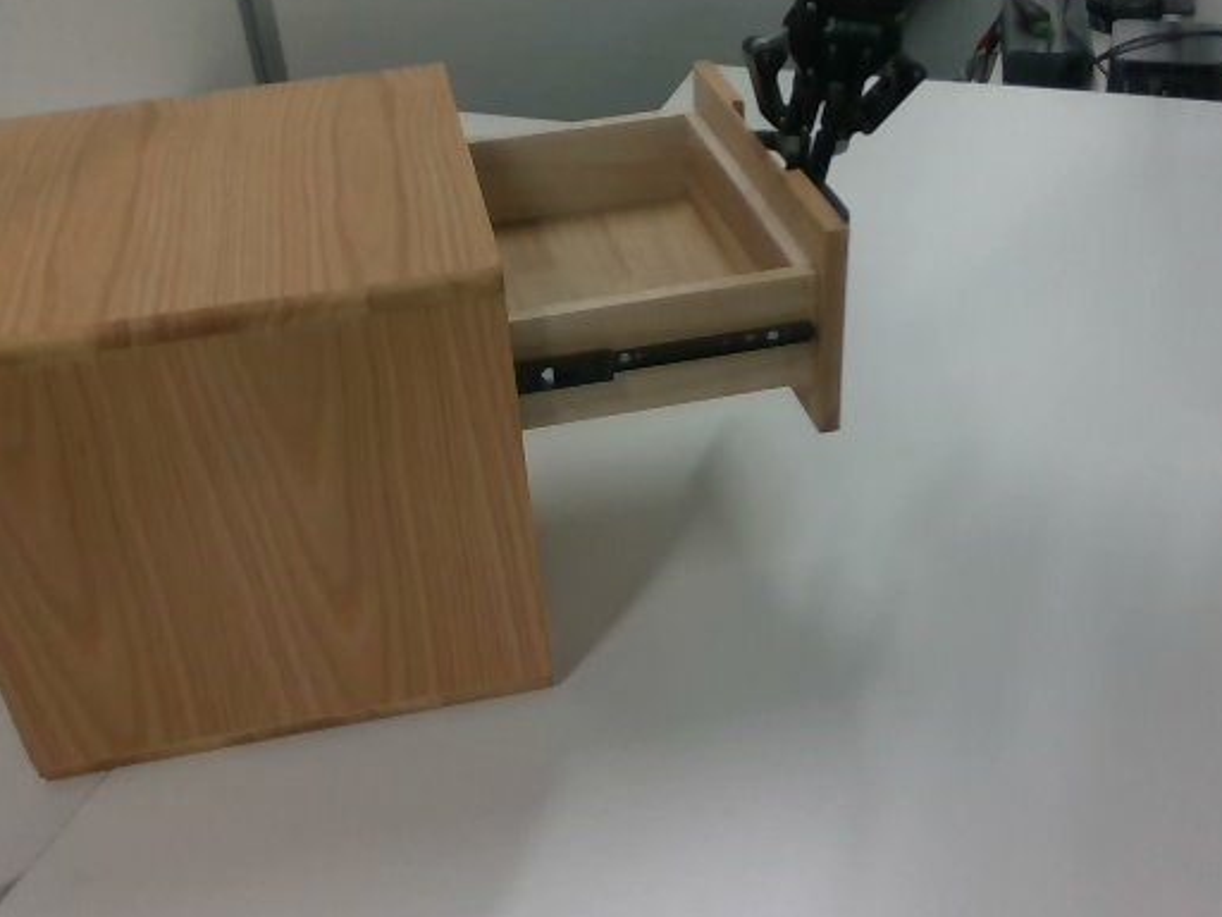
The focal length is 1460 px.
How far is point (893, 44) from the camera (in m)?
0.987
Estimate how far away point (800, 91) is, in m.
0.999
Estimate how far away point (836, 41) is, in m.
0.975
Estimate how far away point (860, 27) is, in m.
0.974
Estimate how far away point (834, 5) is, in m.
0.943
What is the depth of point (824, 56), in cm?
96.9
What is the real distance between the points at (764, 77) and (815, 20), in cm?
4.9
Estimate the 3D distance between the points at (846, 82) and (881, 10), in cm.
6.2
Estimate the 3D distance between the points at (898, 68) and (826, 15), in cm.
7.4
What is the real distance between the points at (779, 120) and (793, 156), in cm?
3.4
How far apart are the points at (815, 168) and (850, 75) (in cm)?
7.3
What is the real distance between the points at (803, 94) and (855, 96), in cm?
3.6
